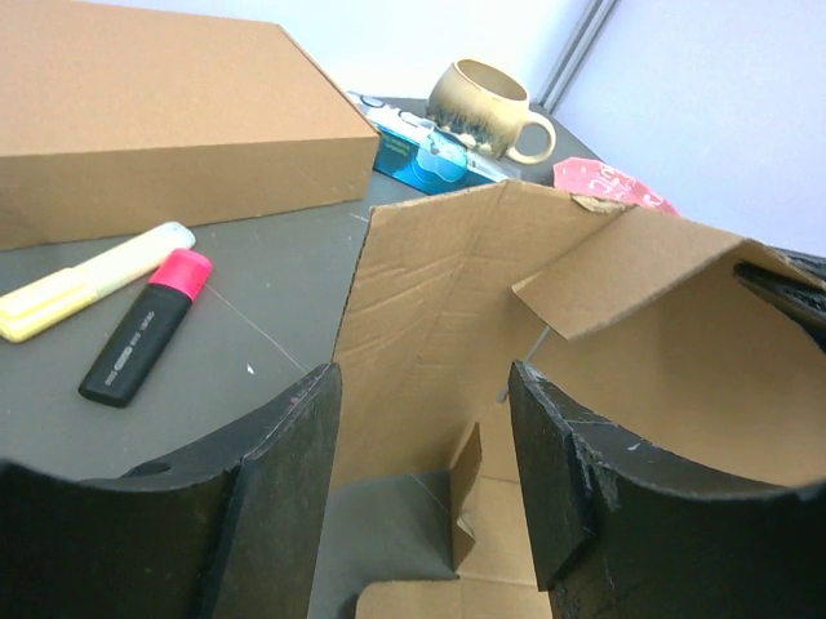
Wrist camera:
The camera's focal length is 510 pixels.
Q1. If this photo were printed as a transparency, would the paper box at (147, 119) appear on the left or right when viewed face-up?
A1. left

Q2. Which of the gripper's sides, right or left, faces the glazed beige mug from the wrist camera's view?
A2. right

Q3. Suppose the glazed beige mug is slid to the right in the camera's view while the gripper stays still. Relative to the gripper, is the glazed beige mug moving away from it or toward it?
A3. away from it

